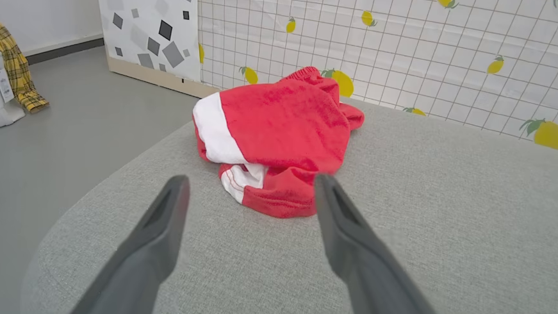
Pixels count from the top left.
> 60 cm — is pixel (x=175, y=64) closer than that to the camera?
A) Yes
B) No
B) No
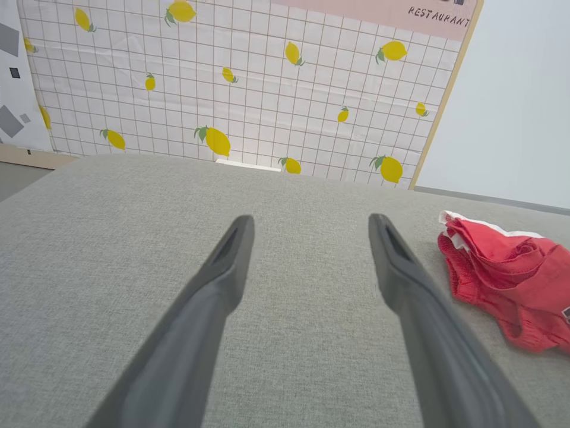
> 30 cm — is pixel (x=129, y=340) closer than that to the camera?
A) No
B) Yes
B) Yes
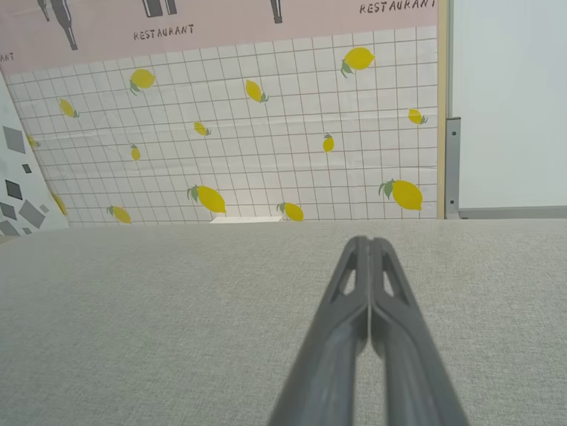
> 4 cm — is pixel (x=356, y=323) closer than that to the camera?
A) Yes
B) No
B) No
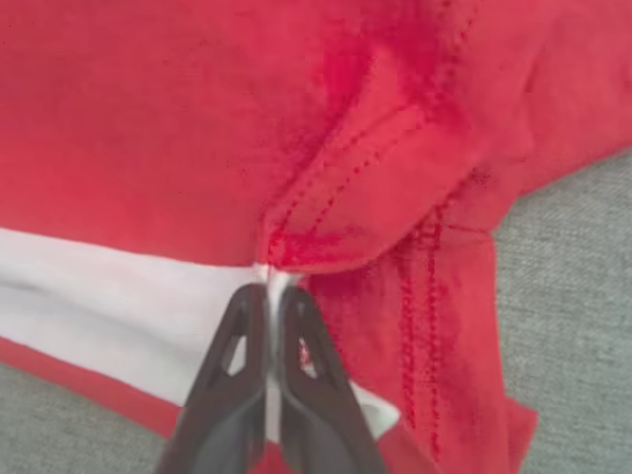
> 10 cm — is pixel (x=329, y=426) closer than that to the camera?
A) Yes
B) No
A) Yes
